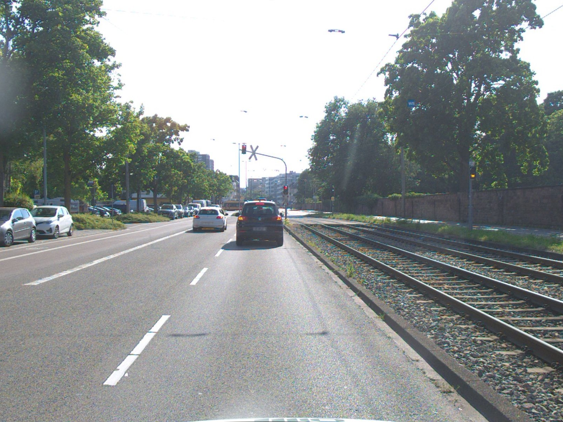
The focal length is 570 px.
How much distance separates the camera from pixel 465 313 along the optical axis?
26.8 ft

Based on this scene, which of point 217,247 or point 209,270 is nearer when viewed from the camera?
point 209,270

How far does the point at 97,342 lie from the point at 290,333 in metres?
2.18

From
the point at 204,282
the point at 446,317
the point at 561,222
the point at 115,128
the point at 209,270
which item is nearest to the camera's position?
the point at 446,317

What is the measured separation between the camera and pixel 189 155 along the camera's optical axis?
7316 cm

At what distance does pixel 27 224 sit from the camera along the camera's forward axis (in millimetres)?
23972

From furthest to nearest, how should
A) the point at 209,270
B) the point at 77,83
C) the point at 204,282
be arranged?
the point at 77,83 → the point at 209,270 → the point at 204,282

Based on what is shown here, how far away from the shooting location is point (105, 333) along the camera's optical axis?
21.8ft

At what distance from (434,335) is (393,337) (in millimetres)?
478

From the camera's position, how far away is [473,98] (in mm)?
40740

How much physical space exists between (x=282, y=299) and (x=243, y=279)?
2.40 m

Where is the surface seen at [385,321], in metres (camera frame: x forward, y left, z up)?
(7.54, -1.36, -1.39)

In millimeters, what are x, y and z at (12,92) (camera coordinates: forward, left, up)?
(26743, 12783, 5385)

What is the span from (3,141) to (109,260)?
15.2 metres

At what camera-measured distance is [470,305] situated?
8236 mm

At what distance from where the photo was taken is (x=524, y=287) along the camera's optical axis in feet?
36.0

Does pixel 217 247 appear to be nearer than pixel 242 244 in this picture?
Yes

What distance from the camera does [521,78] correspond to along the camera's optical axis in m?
36.0

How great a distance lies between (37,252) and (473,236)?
16.4 metres

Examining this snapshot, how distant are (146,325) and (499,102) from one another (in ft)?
118

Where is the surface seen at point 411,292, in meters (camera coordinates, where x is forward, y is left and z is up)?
(10.24, -2.33, -1.39)

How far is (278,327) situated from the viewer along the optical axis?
708cm

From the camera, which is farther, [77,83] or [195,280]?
[77,83]
